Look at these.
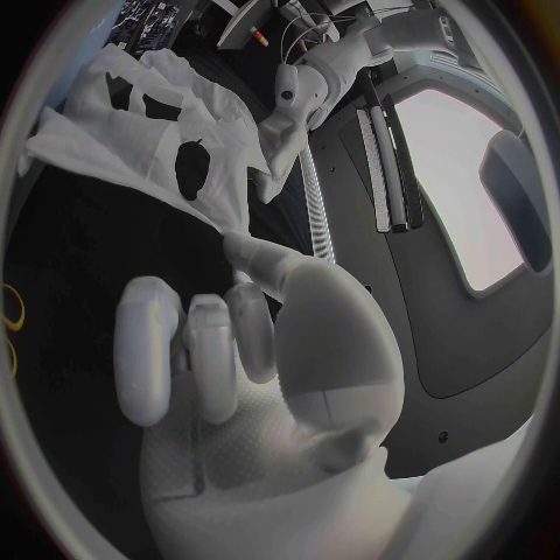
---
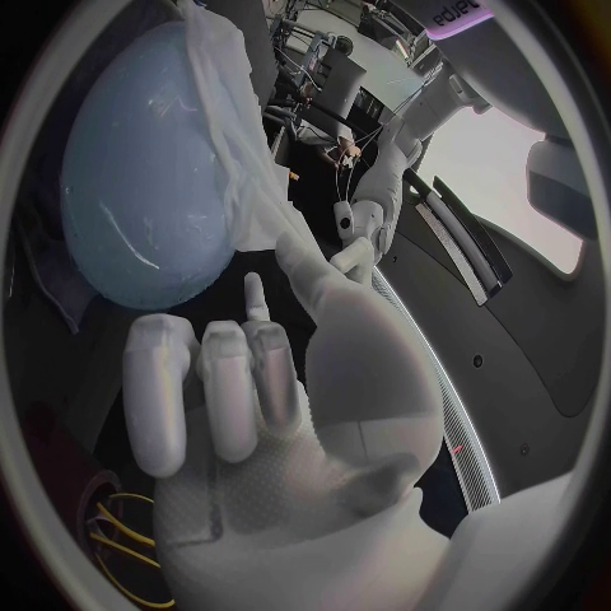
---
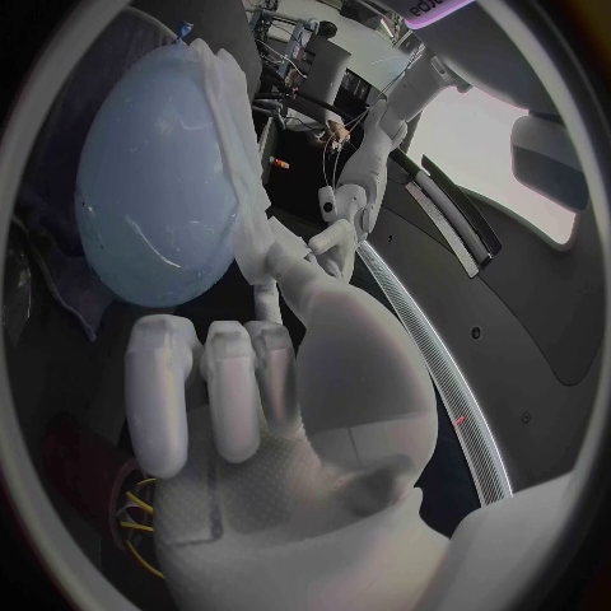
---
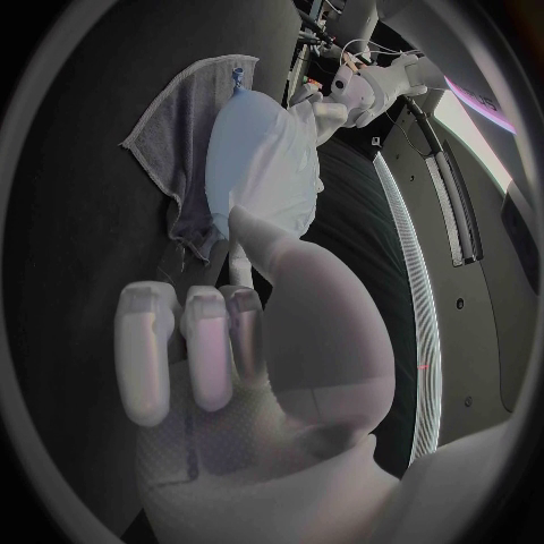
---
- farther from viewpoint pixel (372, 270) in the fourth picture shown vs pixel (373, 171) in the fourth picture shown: Pixel (373, 171) in the fourth picture shown.
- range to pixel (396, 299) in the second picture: 1.66 meters.
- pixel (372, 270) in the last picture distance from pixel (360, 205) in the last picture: 0.58 meters.
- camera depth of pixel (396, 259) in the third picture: 1.68 meters.
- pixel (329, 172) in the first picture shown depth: 1.67 meters.
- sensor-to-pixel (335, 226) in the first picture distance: 1.49 meters.
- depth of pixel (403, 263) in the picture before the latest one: 1.58 meters.
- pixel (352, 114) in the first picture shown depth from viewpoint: 1.55 meters.
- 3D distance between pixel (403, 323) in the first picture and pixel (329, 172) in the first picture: 1.54 meters.
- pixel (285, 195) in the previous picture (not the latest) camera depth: 2.15 meters.
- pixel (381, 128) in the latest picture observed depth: 1.54 meters.
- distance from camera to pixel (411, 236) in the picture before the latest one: 1.51 meters.
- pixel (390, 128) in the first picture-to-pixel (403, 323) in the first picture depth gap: 0.58 meters.
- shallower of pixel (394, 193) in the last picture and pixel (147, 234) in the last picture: Pixel (147, 234) in the last picture.
